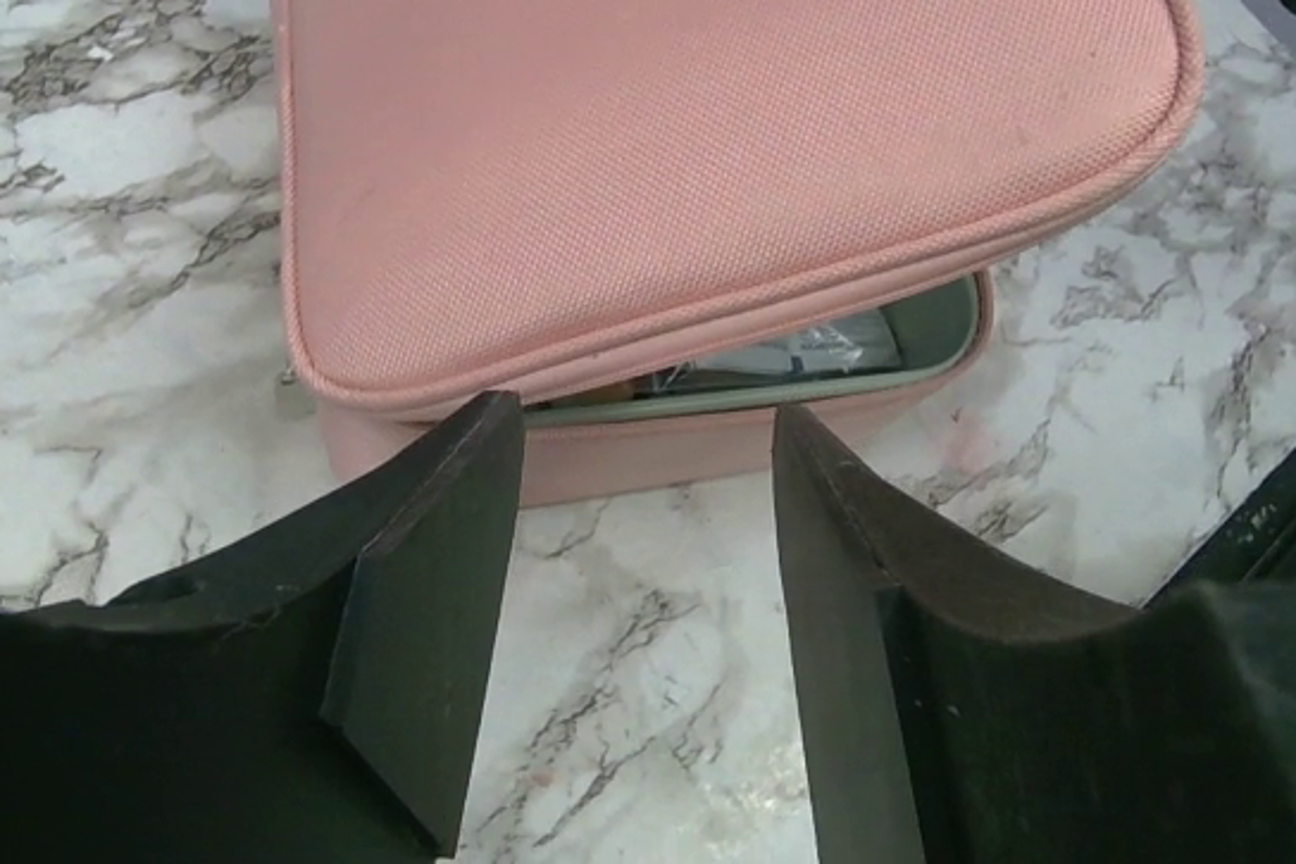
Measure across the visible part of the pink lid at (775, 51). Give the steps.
Actual size: about 22.4 cm
Edges: (281, 75), (1195, 31)
Apparent size = sqrt((1195 - 281)^2 + (75 - 31)^2) = 915 px
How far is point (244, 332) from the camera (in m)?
0.321
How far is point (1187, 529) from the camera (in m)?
0.409
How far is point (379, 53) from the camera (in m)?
0.238
